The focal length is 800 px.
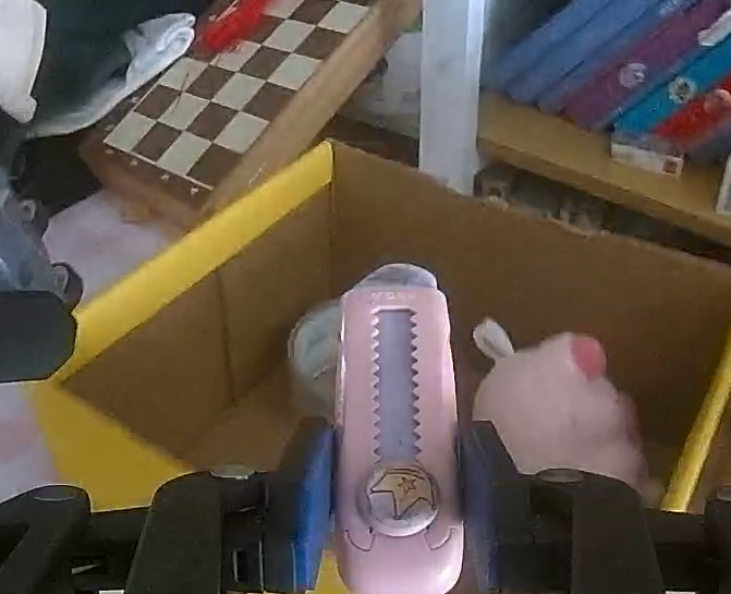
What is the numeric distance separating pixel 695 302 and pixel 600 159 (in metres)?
0.25

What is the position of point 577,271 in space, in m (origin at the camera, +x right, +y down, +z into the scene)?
(0.102, -0.011, 0.381)

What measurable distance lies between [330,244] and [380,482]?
335mm

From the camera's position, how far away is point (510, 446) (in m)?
0.35

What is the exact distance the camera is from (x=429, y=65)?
0.57 metres

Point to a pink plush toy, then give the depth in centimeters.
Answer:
(567, 404), 34.5 centimeters

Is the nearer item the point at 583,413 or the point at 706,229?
the point at 583,413

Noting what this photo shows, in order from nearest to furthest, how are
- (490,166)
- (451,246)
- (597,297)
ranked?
(597,297) → (451,246) → (490,166)

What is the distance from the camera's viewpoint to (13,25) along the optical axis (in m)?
0.55

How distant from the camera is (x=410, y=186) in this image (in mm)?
415

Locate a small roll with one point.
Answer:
(316, 344)

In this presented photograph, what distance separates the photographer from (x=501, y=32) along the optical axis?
0.61 meters

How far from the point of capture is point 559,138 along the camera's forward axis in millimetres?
602

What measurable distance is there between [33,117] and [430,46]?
0.30 metres

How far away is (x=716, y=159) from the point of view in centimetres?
55.1

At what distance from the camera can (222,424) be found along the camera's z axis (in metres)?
0.43

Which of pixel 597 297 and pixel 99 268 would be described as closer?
pixel 597 297

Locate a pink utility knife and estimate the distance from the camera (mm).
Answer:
(398, 437), 142 mm

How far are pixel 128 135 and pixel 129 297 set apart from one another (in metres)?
0.28

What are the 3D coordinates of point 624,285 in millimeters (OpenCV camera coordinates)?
(122, -5, 370)
